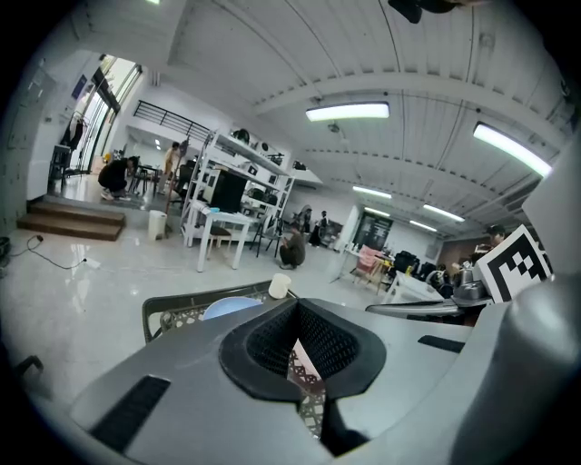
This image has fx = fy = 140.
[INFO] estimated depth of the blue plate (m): 0.40
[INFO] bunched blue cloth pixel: no bunched blue cloth in this image
